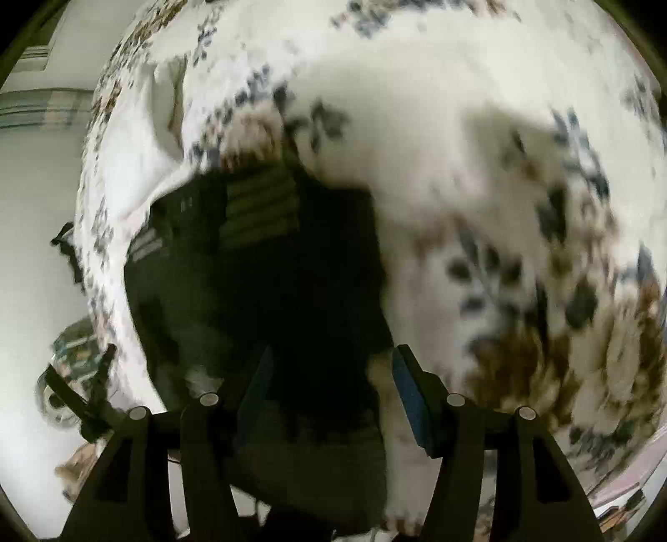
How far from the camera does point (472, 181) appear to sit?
184 millimetres

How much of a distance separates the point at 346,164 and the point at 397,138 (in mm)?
53

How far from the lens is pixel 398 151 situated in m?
0.204

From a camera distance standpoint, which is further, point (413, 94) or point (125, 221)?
point (125, 221)

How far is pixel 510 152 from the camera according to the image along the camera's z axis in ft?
0.548

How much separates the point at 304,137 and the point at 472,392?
299 millimetres

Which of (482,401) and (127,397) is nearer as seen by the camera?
(482,401)

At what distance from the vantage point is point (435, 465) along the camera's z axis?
0.636 feet

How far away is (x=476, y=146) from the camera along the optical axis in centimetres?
17.7

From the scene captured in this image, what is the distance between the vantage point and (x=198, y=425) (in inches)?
2.39

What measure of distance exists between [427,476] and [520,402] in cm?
11.6

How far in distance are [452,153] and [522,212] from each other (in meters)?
0.078

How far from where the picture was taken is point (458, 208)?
0.193 metres

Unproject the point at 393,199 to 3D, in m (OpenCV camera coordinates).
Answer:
(0.047, -0.070, 0.213)

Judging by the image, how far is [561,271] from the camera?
0.535 ft

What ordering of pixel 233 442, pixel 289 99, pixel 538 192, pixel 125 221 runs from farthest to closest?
pixel 125 221
pixel 289 99
pixel 538 192
pixel 233 442

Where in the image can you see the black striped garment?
(267,259)

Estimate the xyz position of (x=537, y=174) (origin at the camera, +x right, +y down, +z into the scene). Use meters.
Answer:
(0.170, -0.092, 0.160)
